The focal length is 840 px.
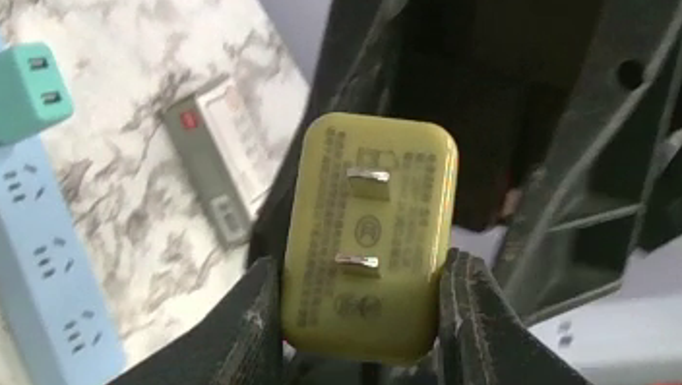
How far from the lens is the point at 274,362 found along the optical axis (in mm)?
96

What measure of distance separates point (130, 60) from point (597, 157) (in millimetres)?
437

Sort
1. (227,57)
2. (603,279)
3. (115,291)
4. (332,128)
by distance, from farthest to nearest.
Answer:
(227,57) > (115,291) > (603,279) > (332,128)

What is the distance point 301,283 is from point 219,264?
48.8cm

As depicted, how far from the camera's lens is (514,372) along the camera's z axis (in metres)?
0.092

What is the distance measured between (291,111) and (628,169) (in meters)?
0.560

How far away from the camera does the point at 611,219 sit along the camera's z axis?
228 millimetres

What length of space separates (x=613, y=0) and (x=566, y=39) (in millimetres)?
21

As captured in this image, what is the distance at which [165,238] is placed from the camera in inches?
22.64

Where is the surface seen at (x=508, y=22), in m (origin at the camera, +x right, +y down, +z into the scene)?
(0.049, -0.050, 0.241)

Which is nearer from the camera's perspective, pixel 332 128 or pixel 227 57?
pixel 332 128

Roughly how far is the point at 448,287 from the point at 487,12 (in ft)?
0.443

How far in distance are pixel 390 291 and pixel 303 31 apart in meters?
0.708

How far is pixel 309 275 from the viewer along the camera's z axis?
0.140 meters

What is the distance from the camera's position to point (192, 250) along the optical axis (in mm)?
598

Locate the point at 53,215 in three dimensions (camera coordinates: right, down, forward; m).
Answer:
(-0.153, 0.012, 0.464)

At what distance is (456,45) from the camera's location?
9.92 inches

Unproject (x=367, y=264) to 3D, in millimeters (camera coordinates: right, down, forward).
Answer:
(4, 11, 132)

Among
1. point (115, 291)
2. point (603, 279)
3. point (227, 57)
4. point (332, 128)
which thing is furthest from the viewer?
point (227, 57)

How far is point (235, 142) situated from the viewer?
0.615m

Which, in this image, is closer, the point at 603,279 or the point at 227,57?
the point at 603,279

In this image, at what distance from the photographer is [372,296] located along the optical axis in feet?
0.459
